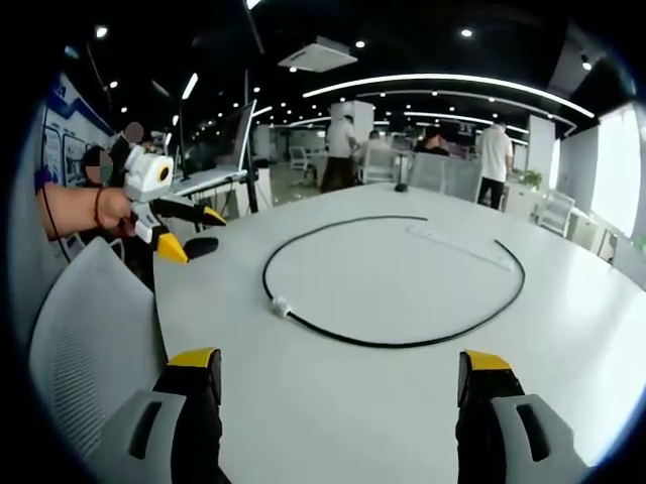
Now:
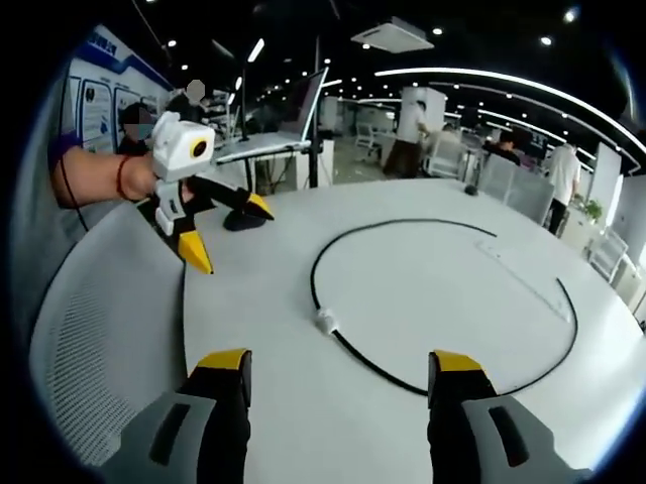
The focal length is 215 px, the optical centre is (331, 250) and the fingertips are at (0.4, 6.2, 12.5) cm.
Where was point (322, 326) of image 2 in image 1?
[278, 312]
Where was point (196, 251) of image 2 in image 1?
[174, 246]
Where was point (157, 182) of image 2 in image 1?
[133, 203]
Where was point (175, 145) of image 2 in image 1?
[146, 171]
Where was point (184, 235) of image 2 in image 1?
[163, 236]
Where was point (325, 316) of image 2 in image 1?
[278, 302]
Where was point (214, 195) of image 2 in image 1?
[176, 213]
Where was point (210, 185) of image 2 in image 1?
[172, 204]
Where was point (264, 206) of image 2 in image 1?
[218, 215]
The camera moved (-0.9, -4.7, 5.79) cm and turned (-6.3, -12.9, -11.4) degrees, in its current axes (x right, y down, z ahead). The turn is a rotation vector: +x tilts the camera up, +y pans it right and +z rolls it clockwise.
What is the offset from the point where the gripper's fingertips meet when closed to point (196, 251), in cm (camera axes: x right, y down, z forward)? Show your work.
Same point in image 1: (174, 246)
Lens distortion: too large to triangulate
Depth ≈ 17.5 cm
Right of the camera ≈ -12.9 cm
Down from the camera ≈ 0.1 cm
Offset = (right, down, depth) − fingertips = (-12.9, 0.1, 17.5) − (0.4, 6.2, 12.5) = (-13.3, -6.1, 5.0) cm
Between the fingers? no
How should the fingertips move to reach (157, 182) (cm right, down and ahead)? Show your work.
Same point in image 1: (133, 203)
Lens distortion: too large to triangulate
Depth ≈ 16.8 cm
Right of the camera ≈ -19.0 cm
Down from the camera ≈ -7.5 cm
Offset = (right, down, depth) − fingertips = (-19.0, -7.5, 16.8) − (0.4, 6.2, 12.5) = (-19.4, -13.7, 4.3) cm
Between the fingers? no
